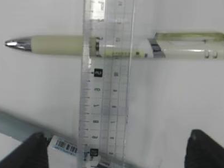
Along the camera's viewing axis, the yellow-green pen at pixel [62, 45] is 6 in out.
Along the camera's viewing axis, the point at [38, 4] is 6 in out.
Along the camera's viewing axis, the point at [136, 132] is 7 in out.
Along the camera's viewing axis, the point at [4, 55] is 7 in out.
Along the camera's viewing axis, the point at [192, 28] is 7 in out.
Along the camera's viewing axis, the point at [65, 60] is 7 in out.
